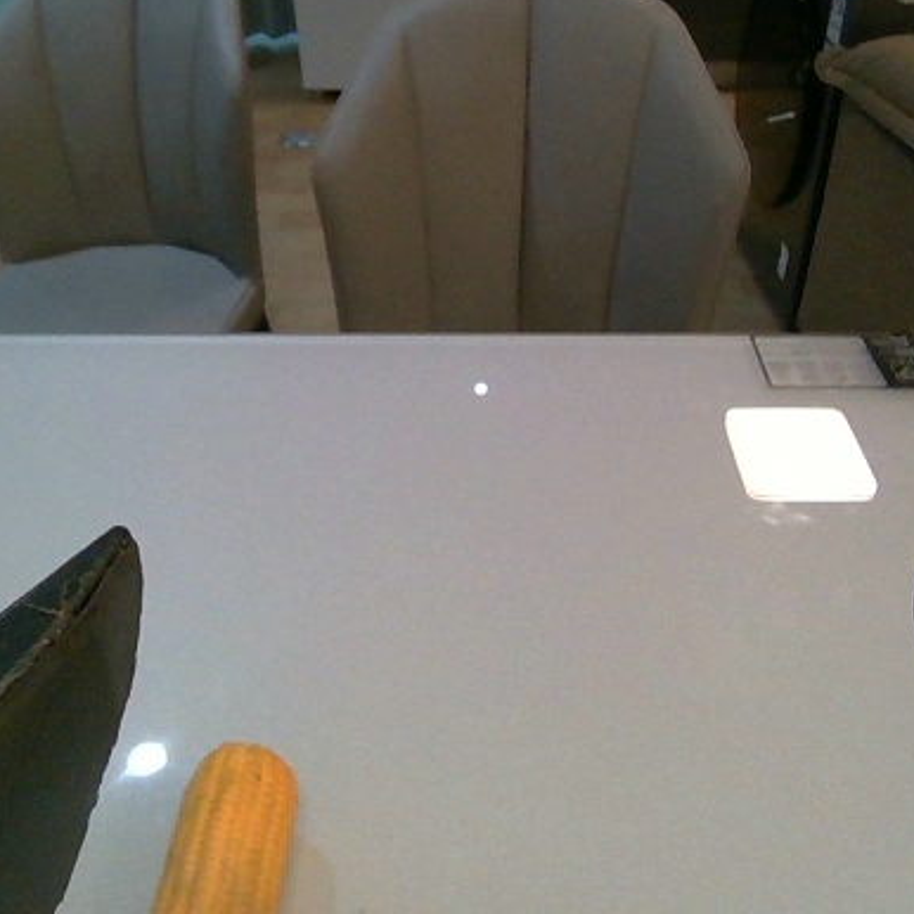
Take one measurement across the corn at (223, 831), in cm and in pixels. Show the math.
True size: about 4.7 cm
Edges: (177, 824), (289, 842)
Size in pixels = sqrt((289 - 177)^2 + (842 - 824)^2) = 113 px
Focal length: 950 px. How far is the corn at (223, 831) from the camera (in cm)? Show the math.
Depth = focal length * true size / size in pixels = 950 * 4.7 / 113 = 39.5 cm
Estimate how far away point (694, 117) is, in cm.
92.4
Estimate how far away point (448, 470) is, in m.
0.67
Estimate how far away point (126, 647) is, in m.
0.10
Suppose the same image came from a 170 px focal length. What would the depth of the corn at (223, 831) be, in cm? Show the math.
Depth = focal length * true size / size in pixels = 170 * 4.7 / 113 = 7.1 cm
